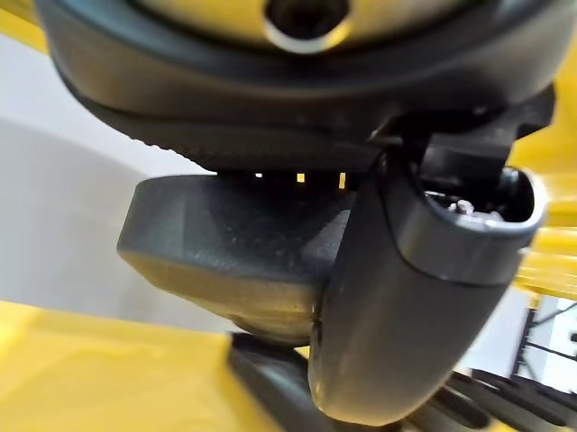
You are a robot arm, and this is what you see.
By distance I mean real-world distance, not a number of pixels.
Checking: how far is pixel <196, 67> from pixel <416, 346>? Spell it out.
Eight centimetres.

How far into the scene is pixel <174, 209>, counting from the camera? Spell it out.
Nine centimetres.

I need to know: is pixel <355, 78> over 3 centimetres from the camera?
Yes.

What distance is there between pixel <355, 78> and pixel <174, 209>? Spell it out.
Seven centimetres.

Tell me the distance from the viewpoint to pixel <276, 126>. Spell it out.
Six centimetres.

